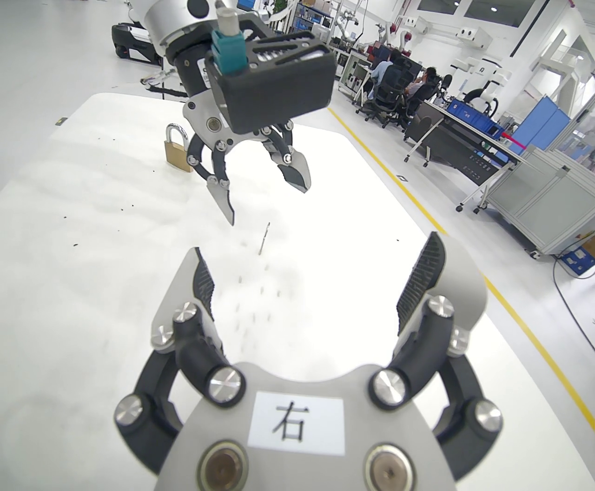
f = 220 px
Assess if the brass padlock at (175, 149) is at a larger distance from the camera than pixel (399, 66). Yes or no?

no

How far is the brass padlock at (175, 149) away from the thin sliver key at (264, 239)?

0.6 feet

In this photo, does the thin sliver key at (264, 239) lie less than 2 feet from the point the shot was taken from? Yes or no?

yes

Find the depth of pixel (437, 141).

9.4 feet

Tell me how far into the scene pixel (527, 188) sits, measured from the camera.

7.5 feet

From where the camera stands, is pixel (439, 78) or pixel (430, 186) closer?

pixel (430, 186)

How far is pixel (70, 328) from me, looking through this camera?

0.5 feet

